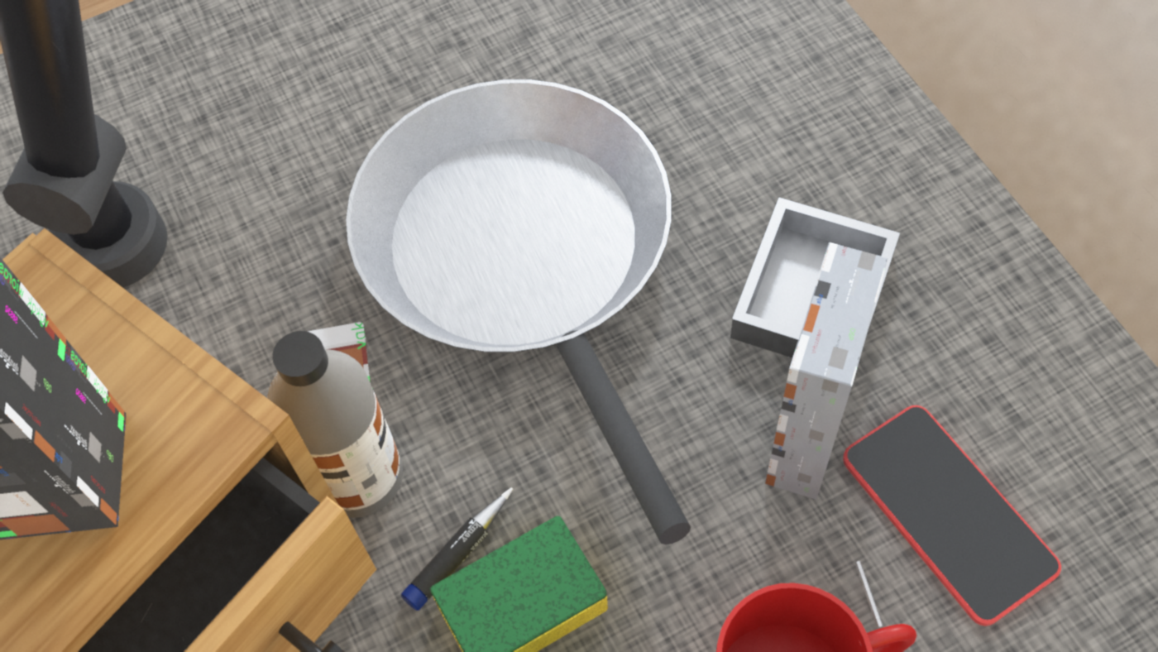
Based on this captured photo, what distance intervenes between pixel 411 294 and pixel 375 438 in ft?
0.583

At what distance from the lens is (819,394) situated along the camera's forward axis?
772mm

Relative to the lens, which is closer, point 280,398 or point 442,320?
point 280,398

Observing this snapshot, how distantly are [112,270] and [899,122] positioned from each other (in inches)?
24.33

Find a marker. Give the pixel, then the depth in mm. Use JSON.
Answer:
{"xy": [452, 553], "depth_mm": 880}

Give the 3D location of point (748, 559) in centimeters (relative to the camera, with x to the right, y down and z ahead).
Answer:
(11.4, 15.6, 88.6)

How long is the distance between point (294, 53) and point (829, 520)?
1.928 feet

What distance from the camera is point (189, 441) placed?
0.683 m

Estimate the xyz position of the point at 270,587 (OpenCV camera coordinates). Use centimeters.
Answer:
(-15.3, 13.0, 65.8)

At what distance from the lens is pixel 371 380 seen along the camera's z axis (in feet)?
3.160

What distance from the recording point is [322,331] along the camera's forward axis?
0.984 meters

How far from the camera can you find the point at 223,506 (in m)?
0.783

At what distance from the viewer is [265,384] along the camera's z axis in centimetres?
96.5

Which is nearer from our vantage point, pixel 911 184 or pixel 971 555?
pixel 971 555

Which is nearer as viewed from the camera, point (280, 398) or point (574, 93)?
point (280, 398)

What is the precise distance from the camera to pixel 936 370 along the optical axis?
3.109 feet

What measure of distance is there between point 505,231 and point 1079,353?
0.430 metres

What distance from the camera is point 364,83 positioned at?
109.6 centimetres
